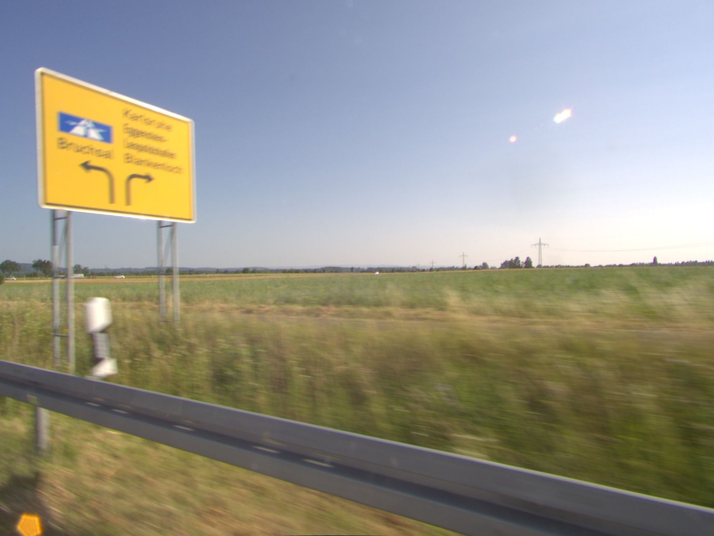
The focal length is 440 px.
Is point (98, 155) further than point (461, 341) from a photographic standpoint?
Yes

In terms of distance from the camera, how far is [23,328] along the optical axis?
348 inches

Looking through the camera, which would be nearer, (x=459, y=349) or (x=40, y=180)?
(x=459, y=349)

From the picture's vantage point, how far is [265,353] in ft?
19.0

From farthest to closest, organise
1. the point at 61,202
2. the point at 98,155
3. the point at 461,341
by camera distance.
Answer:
the point at 98,155 → the point at 61,202 → the point at 461,341

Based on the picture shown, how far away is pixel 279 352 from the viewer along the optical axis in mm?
5730

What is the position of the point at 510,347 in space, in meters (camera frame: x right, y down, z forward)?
(1.68, 0.84, 4.93)

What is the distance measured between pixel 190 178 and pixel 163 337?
272cm

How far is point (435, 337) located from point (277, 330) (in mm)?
2558

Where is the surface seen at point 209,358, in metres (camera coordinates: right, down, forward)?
(-2.07, 1.21, 5.98)

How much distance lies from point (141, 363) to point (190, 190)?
3.05 meters

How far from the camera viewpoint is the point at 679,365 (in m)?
4.14

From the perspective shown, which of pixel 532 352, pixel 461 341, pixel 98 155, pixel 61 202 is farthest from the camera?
pixel 98 155

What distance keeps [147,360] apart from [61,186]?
102 inches

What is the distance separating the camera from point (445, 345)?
5107 millimetres

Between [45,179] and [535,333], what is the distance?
6.32 m

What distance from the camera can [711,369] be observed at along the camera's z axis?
3878 mm

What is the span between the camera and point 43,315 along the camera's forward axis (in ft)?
29.9

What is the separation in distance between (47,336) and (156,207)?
327 cm

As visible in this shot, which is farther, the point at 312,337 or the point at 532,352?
the point at 312,337

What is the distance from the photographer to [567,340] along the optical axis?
481cm

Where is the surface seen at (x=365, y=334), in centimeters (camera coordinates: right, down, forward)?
(10, 81, 557)

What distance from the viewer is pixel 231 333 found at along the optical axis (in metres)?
6.62
